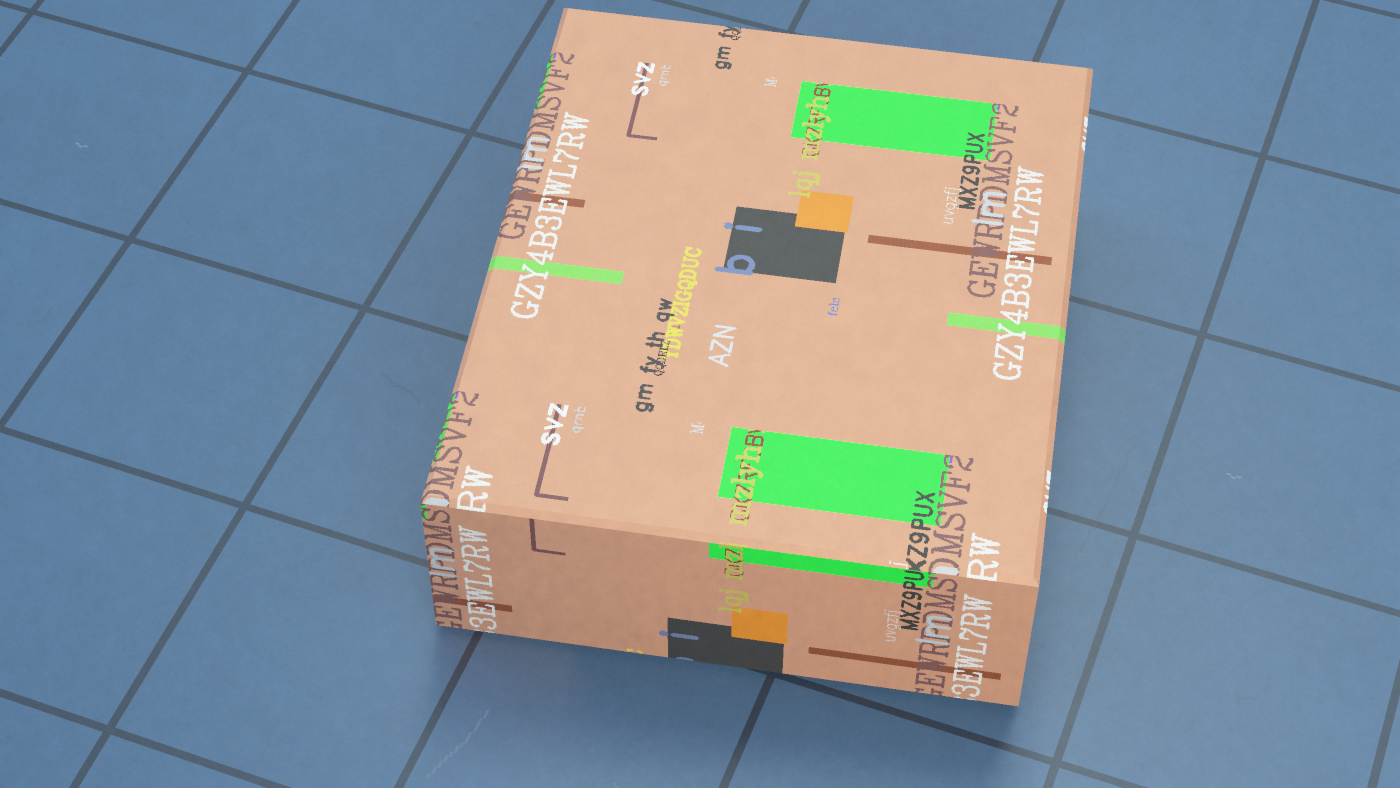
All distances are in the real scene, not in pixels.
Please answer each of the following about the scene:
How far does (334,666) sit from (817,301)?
0.076 metres

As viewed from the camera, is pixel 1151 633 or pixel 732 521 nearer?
pixel 732 521

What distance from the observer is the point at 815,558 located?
0.314 metres

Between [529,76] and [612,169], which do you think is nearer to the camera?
[612,169]

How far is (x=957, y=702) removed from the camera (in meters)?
0.333

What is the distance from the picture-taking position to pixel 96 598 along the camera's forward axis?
1.123ft

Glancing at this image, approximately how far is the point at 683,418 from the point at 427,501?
33mm

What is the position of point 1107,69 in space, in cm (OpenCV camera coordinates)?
(6.1, -4.9, 40.4)

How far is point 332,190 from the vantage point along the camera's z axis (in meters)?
0.388

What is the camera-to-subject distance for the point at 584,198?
0.350 metres

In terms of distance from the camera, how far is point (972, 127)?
358mm

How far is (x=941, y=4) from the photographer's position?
41.3cm

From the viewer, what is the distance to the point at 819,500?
31.8 centimetres

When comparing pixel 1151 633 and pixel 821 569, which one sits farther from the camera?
pixel 1151 633

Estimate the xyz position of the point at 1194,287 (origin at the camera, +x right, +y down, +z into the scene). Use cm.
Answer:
(6.9, -1.5, 37.6)

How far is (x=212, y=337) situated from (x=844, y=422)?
96 millimetres

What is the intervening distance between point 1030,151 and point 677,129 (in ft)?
0.154
